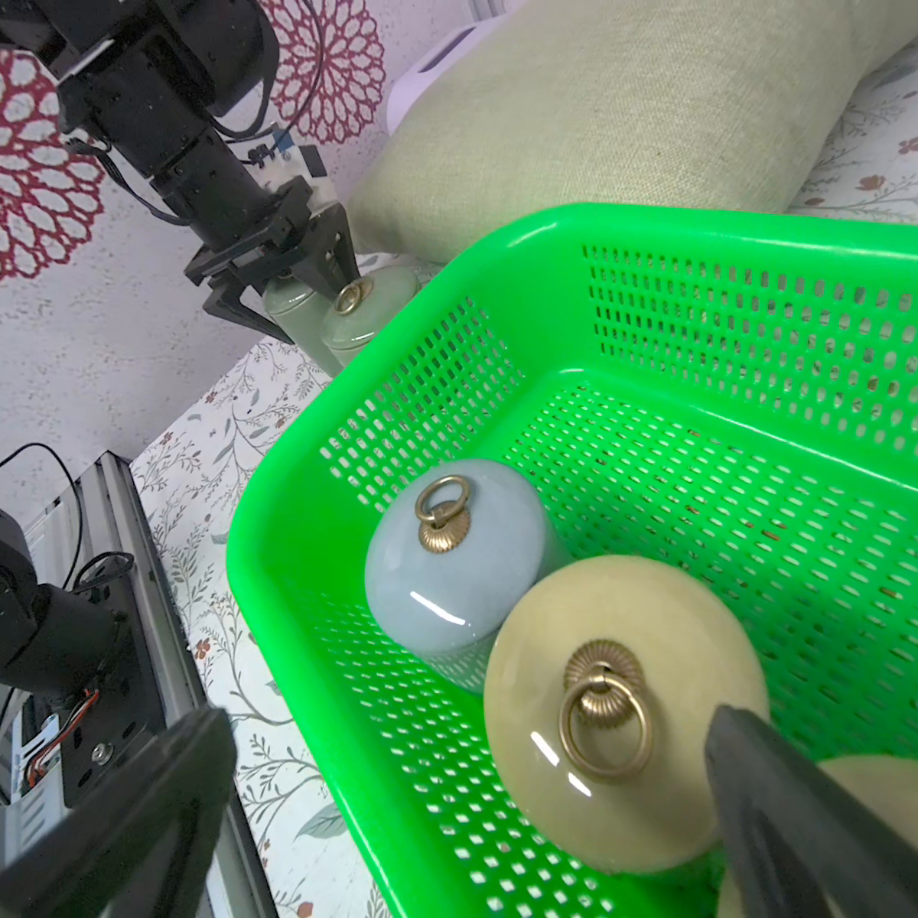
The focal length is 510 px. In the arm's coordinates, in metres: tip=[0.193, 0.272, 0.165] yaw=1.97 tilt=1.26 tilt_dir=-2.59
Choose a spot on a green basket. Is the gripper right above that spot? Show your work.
Green basket: pixel (775, 231)
Going straight down, the gripper lands at: (569, 809)
Gap right in the picture ≈ 0.117 m
Gap up in the picture ≈ 0.184 m
Picture right, in the arm's axes = (cos(yaw), sin(yaw)) = (cos(1.97), sin(1.97)) = (-0.389, 0.921)
Picture up, in the arm's axes = (-sin(yaw), cos(yaw)) = (-0.921, -0.389)
Move = gap right × picture right + gap up × picture up = 0.117 × (-0.389, 0.921) + 0.184 × (-0.921, -0.389) = (-0.215, 0.036) m
Goal = tip + move = (0.193, 0.272) + (-0.215, 0.036) = (-0.022, 0.308) m
Distance to move = √((-0.215)² + 0.036²) = 0.218 m
Lined up (within 0.02 m)? 0.218 ≥ 0.02, so no
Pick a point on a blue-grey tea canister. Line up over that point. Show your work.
Blue-grey tea canister: pixel (457, 556)
Going straight down, the gripper lands at: (569, 809)
Gap right in the picture ≈ -0.031 m
Gap up in the picture ≈ 0.077 m
Picture right, in the arm's axes = (cos(yaw), sin(yaw)) = (cos(1.97), sin(1.97)) = (-0.389, 0.921)
Picture up, in the arm's axes = (-sin(yaw), cos(yaw)) = (-0.921, -0.389)
Move = gap right × picture right + gap up × picture up = -0.031 × (-0.389, 0.921) + 0.077 × (-0.921, -0.389) = (-0.059, -0.059) m
Goal = tip + move = (0.193, 0.272) + (-0.059, -0.059) = (0.134, 0.213) m
Distance to move = √((-0.059)² + (-0.059)²) = 0.083 m
Lined up before the move (within 0.02 m)? 0.083 ≥ 0.02, so no
